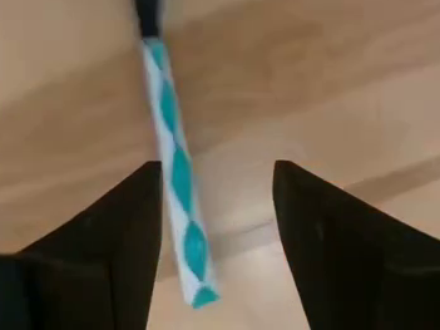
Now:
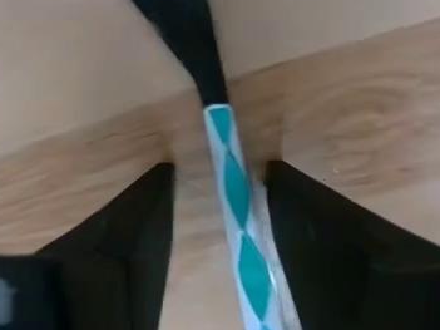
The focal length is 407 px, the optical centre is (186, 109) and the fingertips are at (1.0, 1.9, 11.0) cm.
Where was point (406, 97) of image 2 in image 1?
[324, 26]
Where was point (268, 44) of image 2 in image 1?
out of view
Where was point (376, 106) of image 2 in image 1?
[302, 34]
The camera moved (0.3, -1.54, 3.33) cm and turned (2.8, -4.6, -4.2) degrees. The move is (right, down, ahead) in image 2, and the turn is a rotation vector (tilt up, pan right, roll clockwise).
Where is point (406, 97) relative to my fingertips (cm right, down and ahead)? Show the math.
Match in image 1: (324, 26)
Lens distortion: small
With the camera's turn undone = (324, 26) rotated by (-2.8, 4.6, 4.2) degrees = (365, 56)
Shift in x = 365 − 406 = -41 px
Pixels from centre = 365 − 186 = 179 px
Depth = (focal length × move right − pixels from centre × move ahead) / shift = (407 × 0.3 − 179 × 3.33) / (-41) = (122.1 − 596.07) / (-41) = -473.97 / (-41) = 11.6 cm
Right of the camera = (x − centre x) × depth / focal length = (406 − 186) × 11.6 / 407 = 6.3 cm
Down from the camera = (y − centre y) × depth / focal length = (97 − 109) × 11.6 / 407 = -0.3 cm
From the fingertips = (right, down, depth) − fingertips = (6.3, -0.3, 11.6) − (1.0, 1.9, 11.0) = (5.3, -2.2, 0.6) cm
Between the fingers? no
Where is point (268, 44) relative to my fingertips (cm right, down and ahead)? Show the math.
Match in image 1: out of view, so can't triangulate
Depth by eye ≈ 10.3 cm
Right of the camera = (x − centre x) × depth / focal length = (268 − 186) × 10.3 / 407 = 2.1 cm
Down from the camera = (y − centre y) × depth / focal length = (44 − 109) × 10.3 / 407 = -1.6 cm
From the fingertips = (right, down, depth) − fingertips = (2.1, -1.6, 10.3) − (1.0, 1.9, 11.0) = (1.1, -3.5, -0.7) cm
Between the fingers? no
